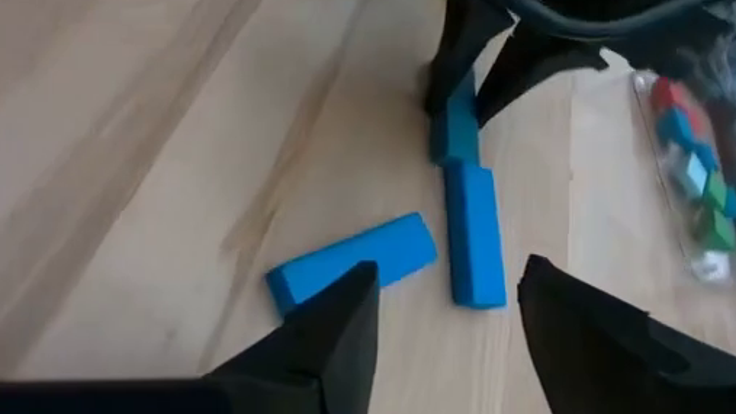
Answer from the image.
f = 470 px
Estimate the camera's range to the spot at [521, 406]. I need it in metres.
0.236 m
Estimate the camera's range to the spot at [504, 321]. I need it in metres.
0.249 m
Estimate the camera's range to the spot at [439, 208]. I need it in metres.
0.250 m
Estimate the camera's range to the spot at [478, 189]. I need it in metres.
0.250 m
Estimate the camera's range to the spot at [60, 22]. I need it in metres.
0.173 m
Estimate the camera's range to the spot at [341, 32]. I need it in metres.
0.252 m
